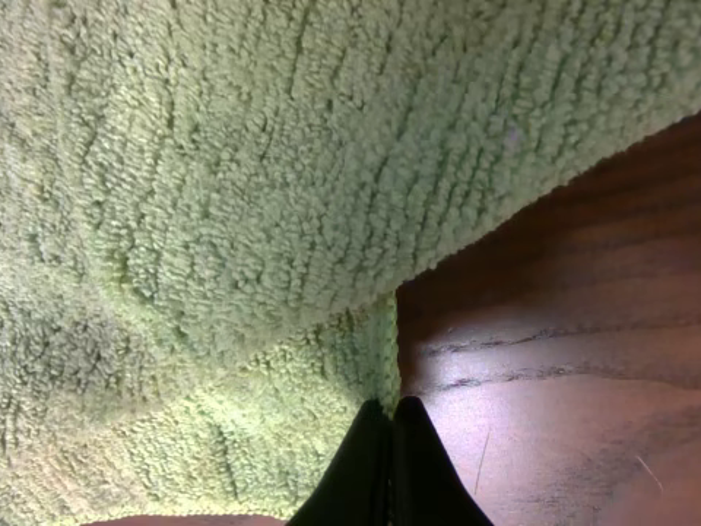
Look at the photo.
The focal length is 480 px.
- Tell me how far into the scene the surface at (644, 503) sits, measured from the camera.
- 10.7 cm
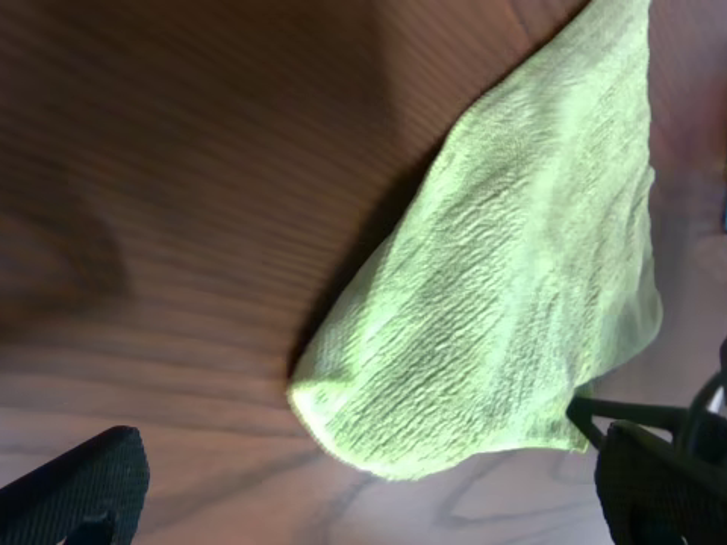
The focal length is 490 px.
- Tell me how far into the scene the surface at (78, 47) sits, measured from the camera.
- 10.7 cm
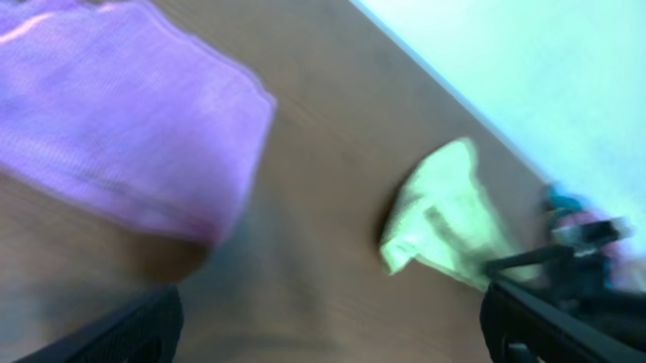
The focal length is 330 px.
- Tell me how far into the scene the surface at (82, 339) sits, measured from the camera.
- 6.5 cm
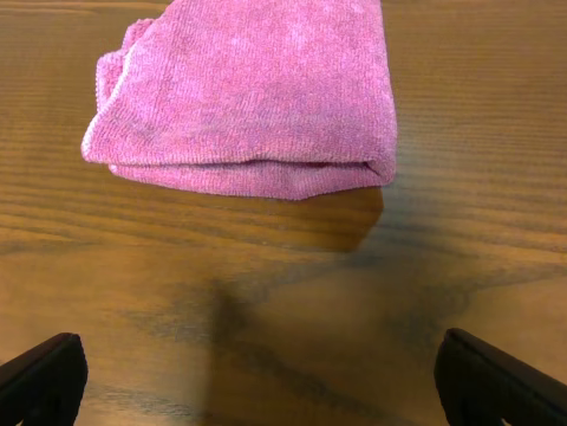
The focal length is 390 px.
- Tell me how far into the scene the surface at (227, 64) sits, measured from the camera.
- 19.8 cm
